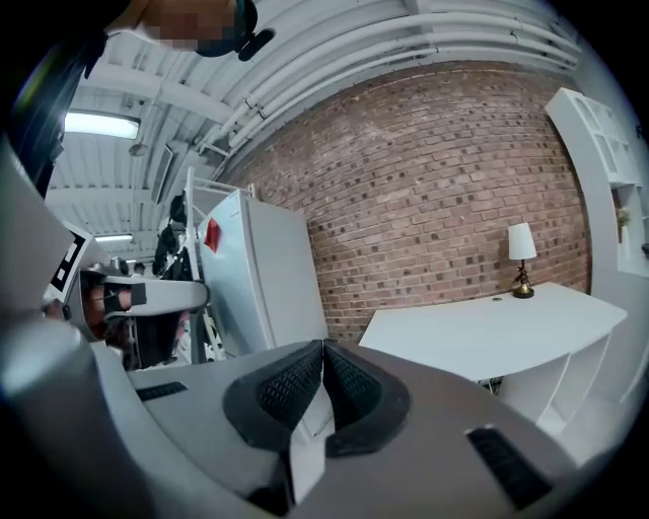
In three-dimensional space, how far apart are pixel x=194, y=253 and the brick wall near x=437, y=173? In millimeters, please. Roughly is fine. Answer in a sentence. The distance separating pixel x=194, y=253 and the brick wall near x=437, y=173 is roughly 1582 mm.
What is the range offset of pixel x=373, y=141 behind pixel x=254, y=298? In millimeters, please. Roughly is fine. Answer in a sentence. In this image, pixel x=373, y=141 is behind pixel x=254, y=298 by roughly 278 mm.
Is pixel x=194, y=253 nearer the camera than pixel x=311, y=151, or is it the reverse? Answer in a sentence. In the depth comparison of pixel x=194, y=253 and pixel x=311, y=151, the closer one is pixel x=194, y=253.
